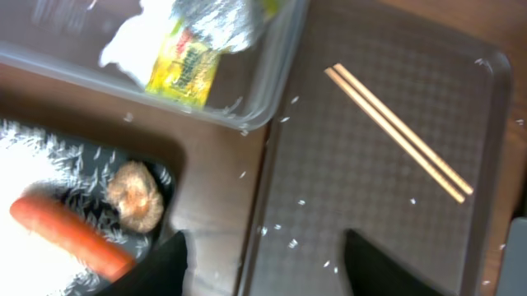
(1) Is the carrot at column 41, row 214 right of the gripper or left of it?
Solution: left
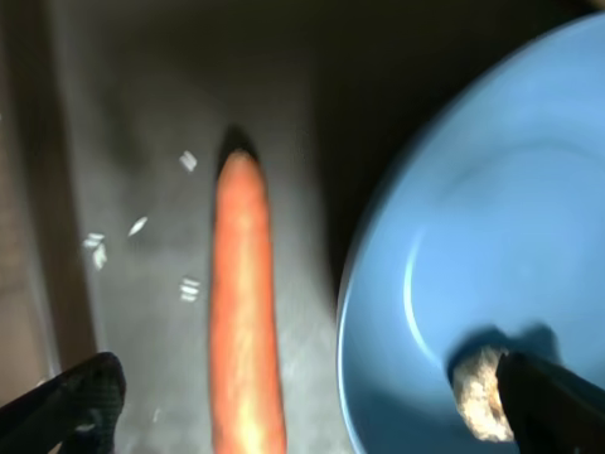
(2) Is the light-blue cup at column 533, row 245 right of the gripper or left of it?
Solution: right
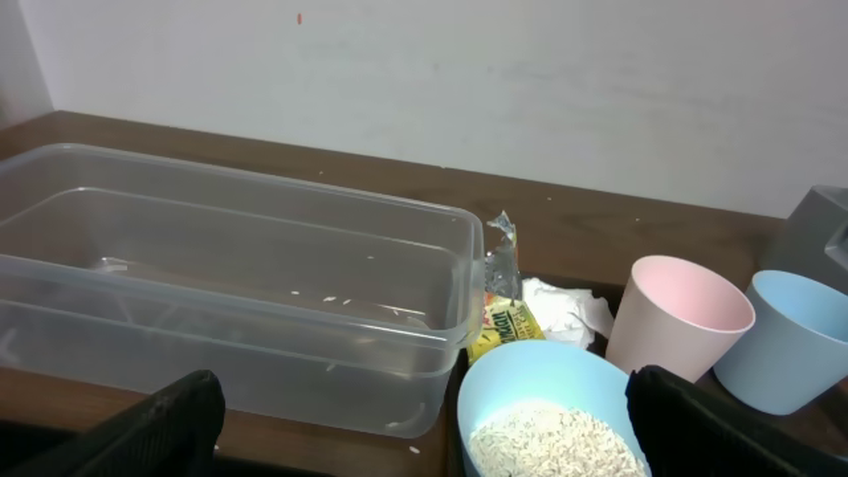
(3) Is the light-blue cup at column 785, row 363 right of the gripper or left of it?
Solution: right
